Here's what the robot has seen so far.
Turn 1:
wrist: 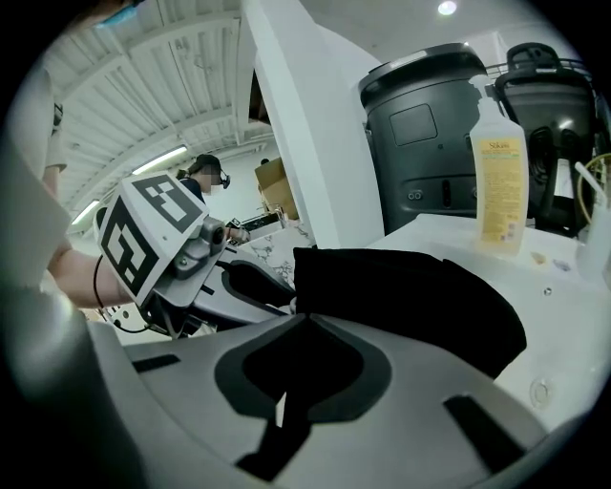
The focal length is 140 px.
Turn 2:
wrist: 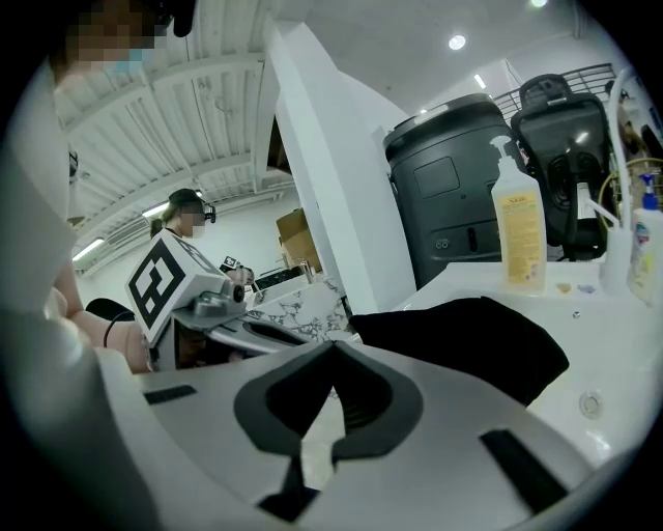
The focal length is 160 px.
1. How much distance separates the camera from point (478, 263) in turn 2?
Approx. 36.3 cm.
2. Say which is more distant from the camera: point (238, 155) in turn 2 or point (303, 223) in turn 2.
Point (238, 155) in turn 2.
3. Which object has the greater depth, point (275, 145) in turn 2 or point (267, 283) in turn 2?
Point (275, 145) in turn 2.
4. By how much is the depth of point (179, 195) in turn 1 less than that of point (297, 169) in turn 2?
129.0 cm.
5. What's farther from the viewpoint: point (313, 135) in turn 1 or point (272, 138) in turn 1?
Point (272, 138) in turn 1.
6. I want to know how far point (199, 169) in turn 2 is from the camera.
Approx. 185.7 cm.
